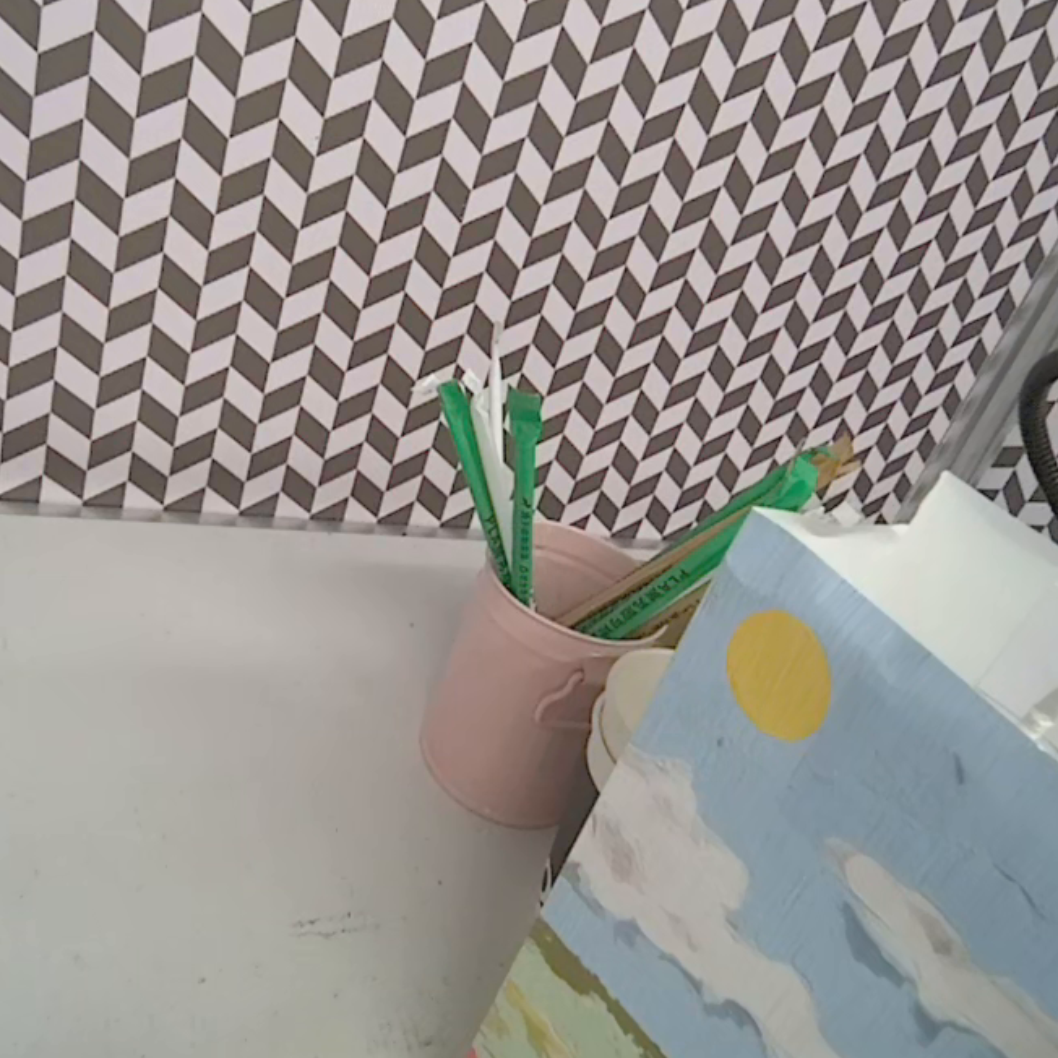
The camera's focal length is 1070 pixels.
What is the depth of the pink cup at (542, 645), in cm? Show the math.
Physical size ≈ 15.5 cm
Opposite edges: (486, 818), (581, 530)
Apparent size = sqrt((581 - 486)^2 + (818 - 530)^2) = 303 px
Distance = focal length * physical size / apparent size = 1070 * 15.5 / 303 = 54.7 cm
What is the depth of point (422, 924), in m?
0.48
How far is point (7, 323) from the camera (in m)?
0.60
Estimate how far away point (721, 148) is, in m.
0.71
